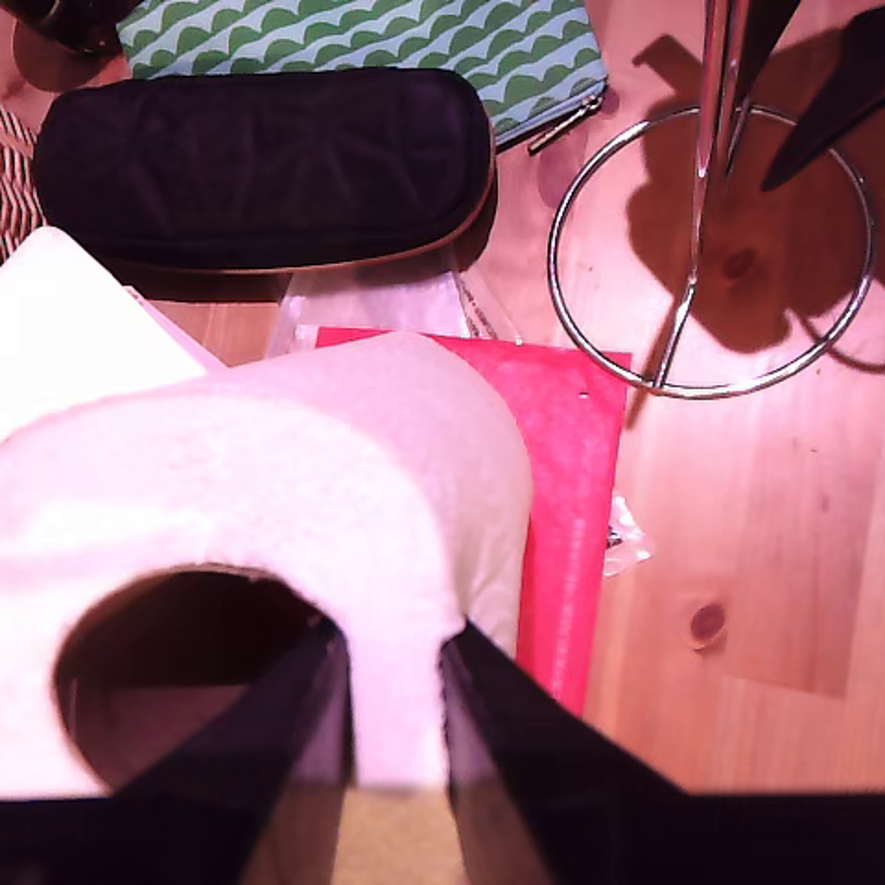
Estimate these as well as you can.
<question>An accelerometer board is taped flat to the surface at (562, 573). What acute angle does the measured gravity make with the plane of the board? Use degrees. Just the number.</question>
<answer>90</answer>
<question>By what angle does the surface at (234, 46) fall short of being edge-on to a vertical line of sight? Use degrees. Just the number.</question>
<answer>60</answer>
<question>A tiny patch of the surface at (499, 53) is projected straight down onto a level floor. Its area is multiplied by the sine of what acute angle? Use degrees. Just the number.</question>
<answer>78</answer>
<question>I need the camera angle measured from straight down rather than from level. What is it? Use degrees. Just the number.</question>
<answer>16</answer>
